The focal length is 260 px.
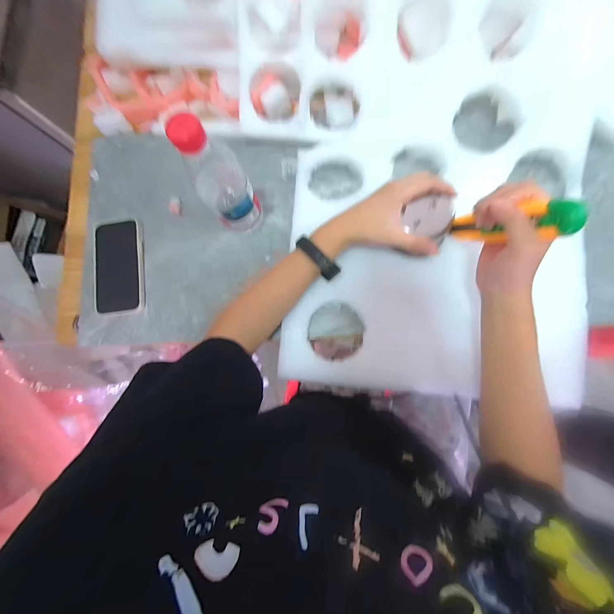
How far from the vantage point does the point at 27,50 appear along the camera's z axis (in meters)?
0.585

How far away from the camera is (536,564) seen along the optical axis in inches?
7.72

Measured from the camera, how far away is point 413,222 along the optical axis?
31.2 centimetres

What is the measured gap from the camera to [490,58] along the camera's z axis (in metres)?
0.343

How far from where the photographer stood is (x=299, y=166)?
386 mm

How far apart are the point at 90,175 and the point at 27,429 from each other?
982 mm

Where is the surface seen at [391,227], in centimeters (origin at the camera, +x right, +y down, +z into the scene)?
(10.0, -9.4, 31.3)

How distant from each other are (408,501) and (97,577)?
304 millimetres

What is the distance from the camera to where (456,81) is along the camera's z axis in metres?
0.349

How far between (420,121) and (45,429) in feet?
4.717

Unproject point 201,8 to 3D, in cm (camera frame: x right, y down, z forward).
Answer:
(-14.7, -41.6, 36.8)

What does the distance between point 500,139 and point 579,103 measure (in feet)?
0.357

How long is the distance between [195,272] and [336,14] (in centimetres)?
39.8

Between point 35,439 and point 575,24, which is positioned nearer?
point 575,24

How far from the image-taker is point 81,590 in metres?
0.184

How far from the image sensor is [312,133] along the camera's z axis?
1.283ft

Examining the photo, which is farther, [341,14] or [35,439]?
[35,439]

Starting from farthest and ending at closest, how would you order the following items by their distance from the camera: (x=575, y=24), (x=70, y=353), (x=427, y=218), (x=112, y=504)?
(x=70, y=353) > (x=575, y=24) > (x=427, y=218) > (x=112, y=504)

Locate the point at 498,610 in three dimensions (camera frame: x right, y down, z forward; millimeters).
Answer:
(121, 191, 167)

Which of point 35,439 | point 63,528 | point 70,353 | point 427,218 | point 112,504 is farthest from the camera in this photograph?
point 35,439

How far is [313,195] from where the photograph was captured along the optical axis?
1.265ft

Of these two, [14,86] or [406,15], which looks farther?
[14,86]

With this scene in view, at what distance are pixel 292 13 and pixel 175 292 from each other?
1.405 ft
